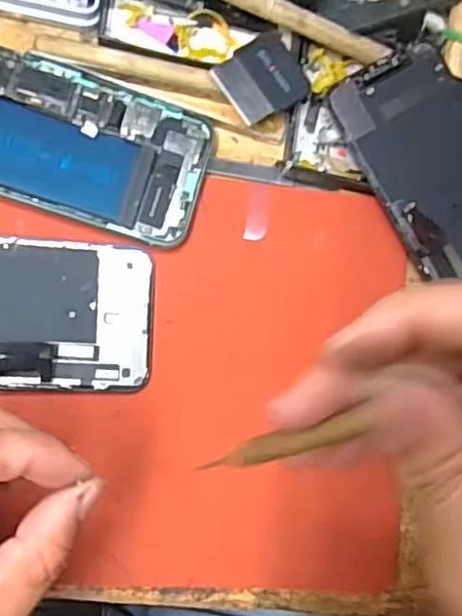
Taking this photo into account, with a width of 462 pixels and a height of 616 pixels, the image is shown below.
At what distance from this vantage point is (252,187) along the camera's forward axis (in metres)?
0.34

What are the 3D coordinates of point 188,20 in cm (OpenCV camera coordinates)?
(-2.3, -15.0, 34.7)

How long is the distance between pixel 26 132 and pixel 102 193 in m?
0.05

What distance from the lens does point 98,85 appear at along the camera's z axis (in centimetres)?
33.3

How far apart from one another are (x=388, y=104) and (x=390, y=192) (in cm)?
4.6

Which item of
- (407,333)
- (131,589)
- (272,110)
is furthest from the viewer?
(272,110)

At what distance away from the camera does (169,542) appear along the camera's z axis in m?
0.31

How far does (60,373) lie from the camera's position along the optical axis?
0.30 m

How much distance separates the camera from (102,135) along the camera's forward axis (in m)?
0.33

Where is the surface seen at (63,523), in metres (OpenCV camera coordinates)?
(-0.057, 0.074, 0.218)

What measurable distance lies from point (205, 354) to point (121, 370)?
4.3 cm

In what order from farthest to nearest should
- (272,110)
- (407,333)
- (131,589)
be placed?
(272,110) > (131,589) > (407,333)

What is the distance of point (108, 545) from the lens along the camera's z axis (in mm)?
301

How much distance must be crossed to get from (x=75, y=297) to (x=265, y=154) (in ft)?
0.41

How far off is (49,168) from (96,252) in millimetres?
47

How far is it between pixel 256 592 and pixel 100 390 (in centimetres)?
12.6

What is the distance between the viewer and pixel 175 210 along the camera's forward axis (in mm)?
327

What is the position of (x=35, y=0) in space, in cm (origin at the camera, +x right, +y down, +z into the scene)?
(-9.6, -15.0, 32.3)

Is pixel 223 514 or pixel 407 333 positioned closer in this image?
pixel 407 333

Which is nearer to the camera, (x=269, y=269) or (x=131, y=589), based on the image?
(x=131, y=589)

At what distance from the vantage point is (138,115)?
1.093ft

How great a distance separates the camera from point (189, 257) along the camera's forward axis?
32.8 centimetres
